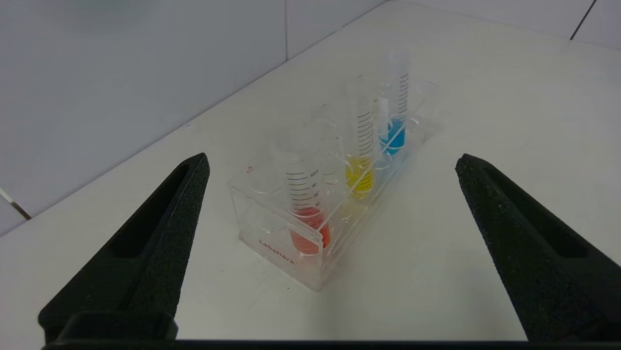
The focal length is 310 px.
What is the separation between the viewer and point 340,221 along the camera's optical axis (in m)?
0.30

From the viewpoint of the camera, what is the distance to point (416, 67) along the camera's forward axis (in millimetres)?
525

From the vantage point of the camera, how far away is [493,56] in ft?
1.83

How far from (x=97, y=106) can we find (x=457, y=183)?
38.2 centimetres

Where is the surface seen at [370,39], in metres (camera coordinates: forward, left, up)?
(0.597, -0.122, 0.254)

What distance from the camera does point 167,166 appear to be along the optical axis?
35.3cm

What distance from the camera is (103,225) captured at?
11.72 inches

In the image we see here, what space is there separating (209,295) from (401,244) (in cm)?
17.3

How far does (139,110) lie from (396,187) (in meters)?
0.30

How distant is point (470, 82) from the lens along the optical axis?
492 millimetres

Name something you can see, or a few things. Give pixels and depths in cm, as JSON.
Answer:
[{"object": "blue tube", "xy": [395, 131], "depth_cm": 32.0}, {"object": "red tube", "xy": [305, 214], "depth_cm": 22.2}]

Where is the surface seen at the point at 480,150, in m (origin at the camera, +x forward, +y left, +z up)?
(0.381, -0.211, 0.027)

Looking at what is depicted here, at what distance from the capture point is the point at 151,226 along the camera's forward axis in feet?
0.28

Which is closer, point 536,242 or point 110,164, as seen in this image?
point 536,242

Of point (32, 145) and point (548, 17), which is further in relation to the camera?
point (548, 17)

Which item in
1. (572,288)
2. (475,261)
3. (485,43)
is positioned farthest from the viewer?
(485,43)

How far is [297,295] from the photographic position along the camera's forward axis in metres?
0.25

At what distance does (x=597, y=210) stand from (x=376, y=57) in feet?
1.23
